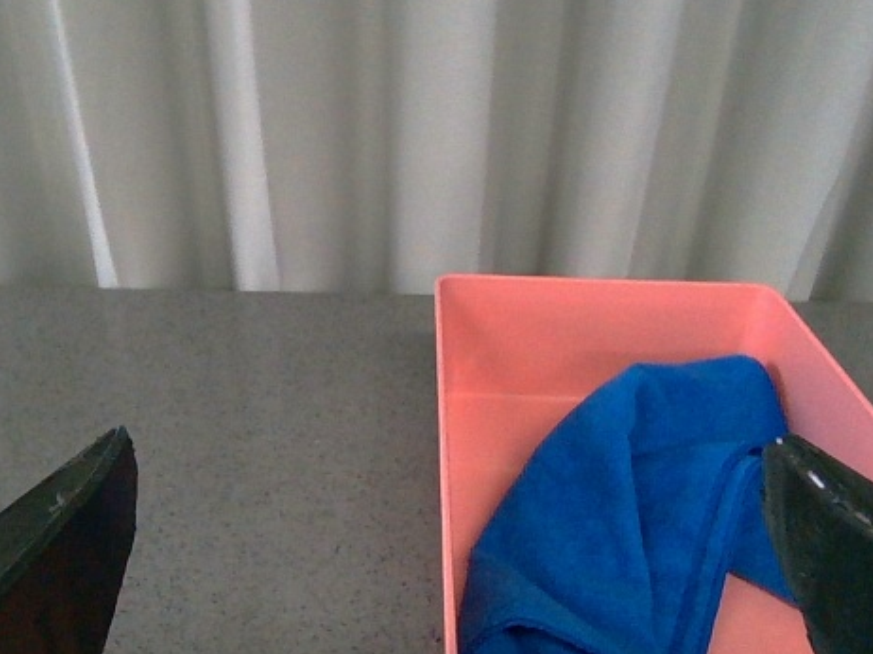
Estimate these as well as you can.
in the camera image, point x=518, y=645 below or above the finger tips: below
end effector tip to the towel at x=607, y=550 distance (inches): 14
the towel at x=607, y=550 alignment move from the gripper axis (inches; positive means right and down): 5, 10
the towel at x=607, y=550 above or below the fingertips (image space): below
